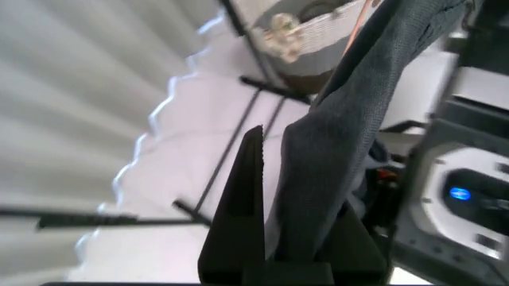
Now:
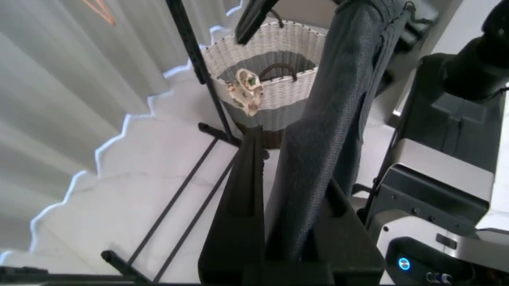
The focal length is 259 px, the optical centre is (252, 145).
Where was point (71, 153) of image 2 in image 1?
[131, 120]
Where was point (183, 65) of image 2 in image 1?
[215, 18]
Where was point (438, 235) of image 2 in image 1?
[499, 164]
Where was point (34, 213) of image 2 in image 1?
[113, 174]
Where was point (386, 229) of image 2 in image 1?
[441, 163]
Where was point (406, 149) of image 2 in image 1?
[468, 80]
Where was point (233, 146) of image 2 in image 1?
[276, 95]
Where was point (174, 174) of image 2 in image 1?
[223, 129]
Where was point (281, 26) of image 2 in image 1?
out of view
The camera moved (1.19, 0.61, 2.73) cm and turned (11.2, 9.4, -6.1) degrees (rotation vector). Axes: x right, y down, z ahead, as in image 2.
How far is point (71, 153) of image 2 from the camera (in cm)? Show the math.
Same point in image 1: (131, 120)
Lens distortion: small
With the camera's turn undone = (131, 120) rotated by (-11.2, -9.4, 6.1) degrees = (76, 155)
Disparity in x = 76 - 71 = 5 px, too small to triangulate
Depth ≈ 116.7 cm
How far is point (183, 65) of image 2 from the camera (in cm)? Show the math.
Same point in image 1: (215, 18)
Lens distortion: small
With the camera's turn undone = (215, 18) rotated by (-11.2, -9.4, 6.1) degrees = (185, 68)
Disparity in y = 68 - 65 = 3 px, too small to triangulate
Depth ≈ 155.6 cm
